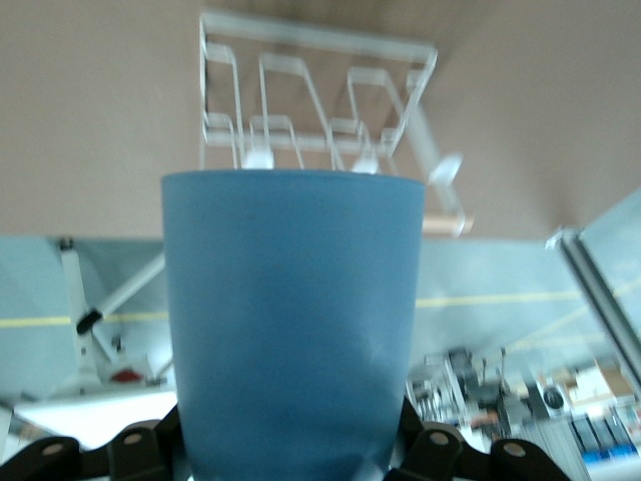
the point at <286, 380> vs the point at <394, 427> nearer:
The point at <286, 380>.
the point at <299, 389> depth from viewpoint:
9 cm.
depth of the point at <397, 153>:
51 cm.
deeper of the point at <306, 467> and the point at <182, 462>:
The point at <182, 462>.
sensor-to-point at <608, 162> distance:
61 cm.
